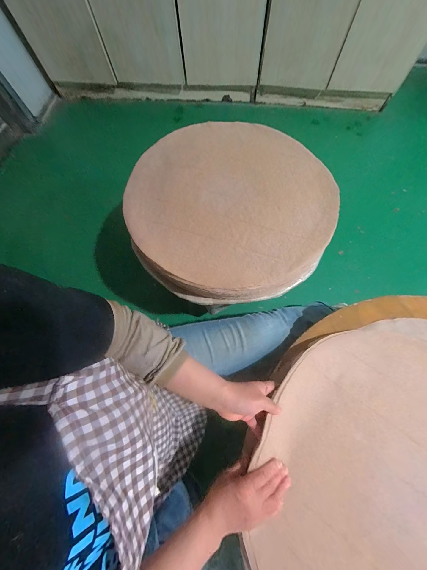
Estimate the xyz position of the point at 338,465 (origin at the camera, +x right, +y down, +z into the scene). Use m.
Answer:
(0.228, 0.328, 0.392)

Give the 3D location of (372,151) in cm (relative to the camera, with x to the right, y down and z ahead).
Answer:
(79.2, -66.5, 107.2)

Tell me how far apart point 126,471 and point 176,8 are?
5.170 ft

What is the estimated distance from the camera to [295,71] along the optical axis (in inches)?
40.97

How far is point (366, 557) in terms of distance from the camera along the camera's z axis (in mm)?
350

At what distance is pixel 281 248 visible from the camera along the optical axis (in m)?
0.506

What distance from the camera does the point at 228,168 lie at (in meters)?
0.593

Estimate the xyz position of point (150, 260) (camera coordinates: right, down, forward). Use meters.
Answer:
(-0.144, -0.056, 0.495)

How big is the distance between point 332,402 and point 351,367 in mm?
81

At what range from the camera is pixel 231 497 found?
34.2 centimetres

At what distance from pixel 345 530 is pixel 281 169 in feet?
2.516

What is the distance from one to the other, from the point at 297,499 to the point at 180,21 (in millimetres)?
1709

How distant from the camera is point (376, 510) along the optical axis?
0.365m

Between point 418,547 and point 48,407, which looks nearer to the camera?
point 48,407

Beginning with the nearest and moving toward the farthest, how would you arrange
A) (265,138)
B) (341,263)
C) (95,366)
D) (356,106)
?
(95,366) < (265,138) < (341,263) < (356,106)

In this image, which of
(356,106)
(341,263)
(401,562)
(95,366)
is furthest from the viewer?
(356,106)

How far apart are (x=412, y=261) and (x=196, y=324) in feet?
3.023

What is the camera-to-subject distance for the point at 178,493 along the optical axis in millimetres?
525

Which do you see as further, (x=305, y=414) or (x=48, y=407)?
(x=305, y=414)

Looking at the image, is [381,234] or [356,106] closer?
[381,234]

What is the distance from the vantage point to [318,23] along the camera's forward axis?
0.896 metres

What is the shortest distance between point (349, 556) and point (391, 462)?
162mm

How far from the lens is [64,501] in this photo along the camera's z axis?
6.73 inches
